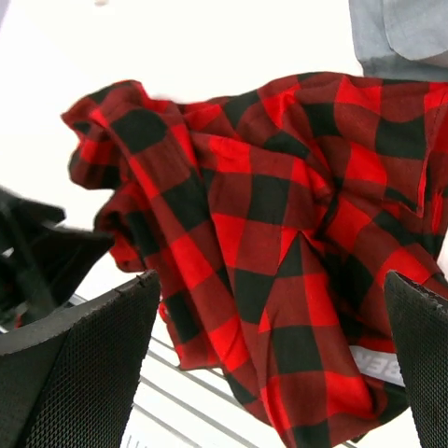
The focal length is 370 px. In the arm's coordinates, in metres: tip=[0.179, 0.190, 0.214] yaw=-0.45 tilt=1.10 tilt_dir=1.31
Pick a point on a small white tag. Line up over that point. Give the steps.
Small white tag: at (377, 364)
Where the gripper would land: (345, 287)
Offset right in the image ~ 0.027 m
Offset up in the image ~ -0.058 m
Image right, in the arm's axes = (cos(yaw), sin(yaw)) = (cos(-0.45), sin(-0.45)) = (0.900, -0.435)
Image up, in the arm's axes = (-sin(yaw), cos(yaw)) = (0.435, 0.900)
Move = offset right * image right + offset up * image up = 0.027 * (0.900, -0.435) + (-0.058) * (0.435, 0.900) = (-0.001, -0.064) m
Goal = tip + move = (0.179, 0.190) + (-0.001, -0.064) = (0.178, 0.126) m
Length of the move = sqrt((-0.001)**2 + (-0.064)**2) = 0.064 m
Lined up to begin with (within 0.02 m)? 0.064 >= 0.02, so no
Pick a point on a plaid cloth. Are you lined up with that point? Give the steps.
Plaid cloth: at (272, 201)
Where the gripper would land: (345, 287)
Offset right in the image ~ -0.047 m
Offset up in the image ~ 0.067 m
Image right, in the arm's axes = (cos(yaw), sin(yaw)) = (cos(-0.45), sin(-0.45)) = (0.900, -0.435)
Image up, in the arm's axes = (-sin(yaw), cos(yaw)) = (0.435, 0.900)
Move = offset right * image right + offset up * image up = -0.047 * (0.900, -0.435) + 0.067 * (0.435, 0.900) = (-0.013, 0.081) m
Goal = tip + move = (0.179, 0.190) + (-0.013, 0.081) = (0.166, 0.271) m
Length of the move = sqrt((-0.013)**2 + 0.081**2) = 0.082 m
Lined up (within 0.02 m)? 0.082 >= 0.02, so no
